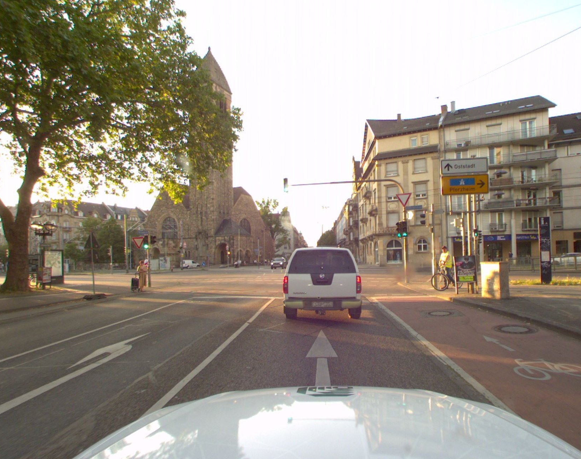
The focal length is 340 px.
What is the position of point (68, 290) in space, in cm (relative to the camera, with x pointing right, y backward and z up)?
(-1249, -2050, -350)

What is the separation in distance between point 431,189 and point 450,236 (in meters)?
6.74

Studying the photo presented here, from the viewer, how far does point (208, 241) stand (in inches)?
3071

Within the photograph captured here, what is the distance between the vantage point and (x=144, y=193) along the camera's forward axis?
2556 centimetres

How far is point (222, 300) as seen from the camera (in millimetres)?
12210

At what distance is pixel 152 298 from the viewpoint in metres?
15.0

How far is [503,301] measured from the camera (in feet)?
27.5

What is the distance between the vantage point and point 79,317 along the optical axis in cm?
1064

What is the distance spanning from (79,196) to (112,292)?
41.9 ft

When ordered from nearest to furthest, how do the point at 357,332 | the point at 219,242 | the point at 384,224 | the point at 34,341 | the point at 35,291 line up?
1. the point at 357,332
2. the point at 34,341
3. the point at 35,291
4. the point at 384,224
5. the point at 219,242

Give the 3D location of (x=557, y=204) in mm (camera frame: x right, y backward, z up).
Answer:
(31384, -37922, 2956)

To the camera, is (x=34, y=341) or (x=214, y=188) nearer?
(x=34, y=341)

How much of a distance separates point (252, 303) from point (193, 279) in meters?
19.9

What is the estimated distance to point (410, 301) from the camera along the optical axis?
1040cm

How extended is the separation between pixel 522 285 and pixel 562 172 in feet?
132

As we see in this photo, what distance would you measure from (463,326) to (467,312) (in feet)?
5.03

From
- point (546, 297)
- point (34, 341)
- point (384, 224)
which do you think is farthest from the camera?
point (384, 224)

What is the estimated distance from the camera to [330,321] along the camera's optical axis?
25.6 ft

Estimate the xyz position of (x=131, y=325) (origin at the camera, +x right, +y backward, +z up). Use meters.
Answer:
(-3.78, -8.51, -2.30)

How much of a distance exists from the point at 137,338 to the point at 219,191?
2959 inches

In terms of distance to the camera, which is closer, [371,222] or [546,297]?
[546,297]

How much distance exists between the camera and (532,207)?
39.9 meters
